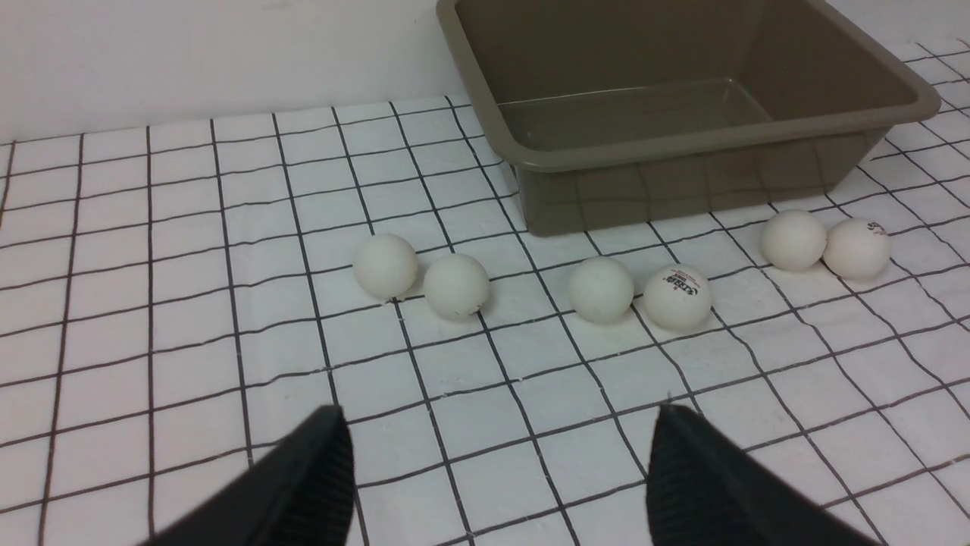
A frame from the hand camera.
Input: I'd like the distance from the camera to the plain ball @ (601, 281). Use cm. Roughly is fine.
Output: It's roughly 41 cm from the lens.
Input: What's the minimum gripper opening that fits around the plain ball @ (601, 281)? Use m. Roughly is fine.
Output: Maybe 0.04 m.
